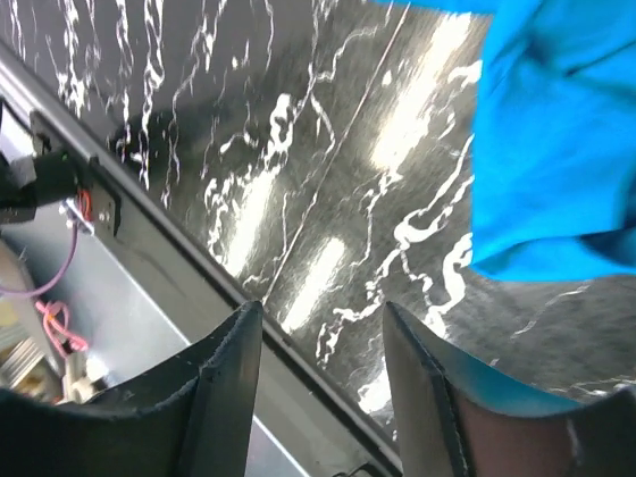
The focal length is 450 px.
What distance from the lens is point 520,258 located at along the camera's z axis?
23.3 centimetres

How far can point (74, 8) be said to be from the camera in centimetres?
46.6

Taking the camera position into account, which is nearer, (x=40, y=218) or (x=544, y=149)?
(x=544, y=149)

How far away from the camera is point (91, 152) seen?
21.99 inches

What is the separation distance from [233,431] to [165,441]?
0.147 ft

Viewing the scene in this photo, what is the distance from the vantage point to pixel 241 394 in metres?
0.111

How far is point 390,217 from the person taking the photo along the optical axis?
31.1 centimetres

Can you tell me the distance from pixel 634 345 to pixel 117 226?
1.822 feet

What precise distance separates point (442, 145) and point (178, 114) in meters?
0.262

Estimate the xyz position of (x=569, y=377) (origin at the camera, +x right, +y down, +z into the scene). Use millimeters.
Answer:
(156, 86, 268)

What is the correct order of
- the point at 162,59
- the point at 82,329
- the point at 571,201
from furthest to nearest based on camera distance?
the point at 82,329 > the point at 162,59 > the point at 571,201

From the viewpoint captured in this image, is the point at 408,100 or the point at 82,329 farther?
the point at 82,329

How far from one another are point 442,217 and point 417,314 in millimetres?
81

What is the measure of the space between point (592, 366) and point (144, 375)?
26.5cm

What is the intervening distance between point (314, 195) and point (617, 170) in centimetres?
20.9

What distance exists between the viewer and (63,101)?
557mm

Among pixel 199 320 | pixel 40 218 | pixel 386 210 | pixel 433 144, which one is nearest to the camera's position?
pixel 433 144

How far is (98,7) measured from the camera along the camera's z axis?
44.0 cm

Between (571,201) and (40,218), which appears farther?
(40,218)

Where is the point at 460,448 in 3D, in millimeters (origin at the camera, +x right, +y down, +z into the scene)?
(21, 31, 64)

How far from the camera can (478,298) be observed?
0.950 ft

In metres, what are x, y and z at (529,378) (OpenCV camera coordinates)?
(0.140, 0.093, 0.286)

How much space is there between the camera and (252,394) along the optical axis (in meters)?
0.127
